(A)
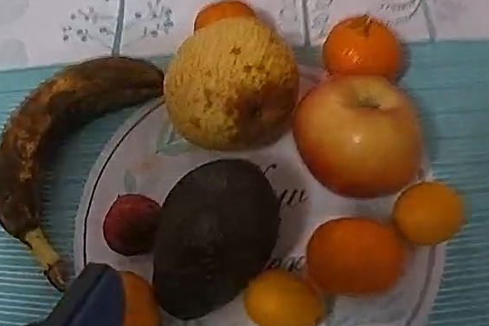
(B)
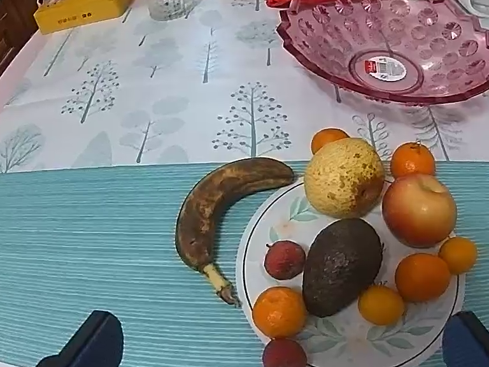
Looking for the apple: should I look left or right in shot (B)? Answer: right
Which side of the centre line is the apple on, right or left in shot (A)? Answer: right
